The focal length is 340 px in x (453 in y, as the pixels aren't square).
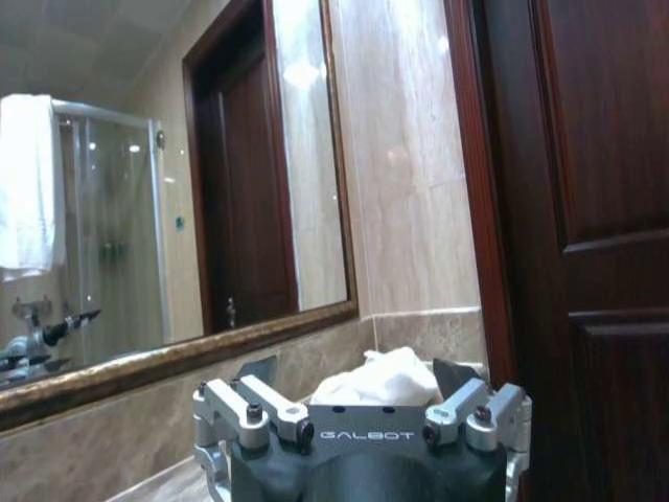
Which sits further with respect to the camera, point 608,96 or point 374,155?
point 374,155

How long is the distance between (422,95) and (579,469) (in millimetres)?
869

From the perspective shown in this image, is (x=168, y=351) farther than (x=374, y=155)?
No

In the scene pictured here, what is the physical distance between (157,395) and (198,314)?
111.7 centimetres

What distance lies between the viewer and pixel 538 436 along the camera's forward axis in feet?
2.95

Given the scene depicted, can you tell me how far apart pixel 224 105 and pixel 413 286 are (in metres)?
1.02

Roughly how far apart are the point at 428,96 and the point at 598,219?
505mm

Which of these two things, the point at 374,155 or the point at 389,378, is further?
the point at 374,155

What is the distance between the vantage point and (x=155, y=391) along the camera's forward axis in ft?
1.70

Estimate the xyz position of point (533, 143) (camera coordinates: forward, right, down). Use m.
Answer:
(0.929, 0.531, -0.230)

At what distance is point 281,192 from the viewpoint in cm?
125.3

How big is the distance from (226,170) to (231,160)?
4.7cm

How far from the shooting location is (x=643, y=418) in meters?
0.81

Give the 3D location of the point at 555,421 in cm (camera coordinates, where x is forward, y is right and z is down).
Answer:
(90.5, 57.6, 33.3)

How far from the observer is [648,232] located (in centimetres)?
79.9

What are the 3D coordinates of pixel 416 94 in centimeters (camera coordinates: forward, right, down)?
(101.9, 23.0, -36.3)

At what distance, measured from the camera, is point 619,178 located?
82.9 centimetres

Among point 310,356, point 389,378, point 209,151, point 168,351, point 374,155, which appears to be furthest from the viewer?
point 209,151

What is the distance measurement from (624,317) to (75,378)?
1107mm

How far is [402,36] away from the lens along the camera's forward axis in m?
1.04

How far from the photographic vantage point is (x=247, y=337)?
26.63 inches

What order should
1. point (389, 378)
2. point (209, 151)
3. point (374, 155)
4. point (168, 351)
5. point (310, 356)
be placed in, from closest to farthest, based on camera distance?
point (168, 351) < point (389, 378) < point (310, 356) < point (374, 155) < point (209, 151)

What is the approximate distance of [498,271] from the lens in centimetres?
87.8
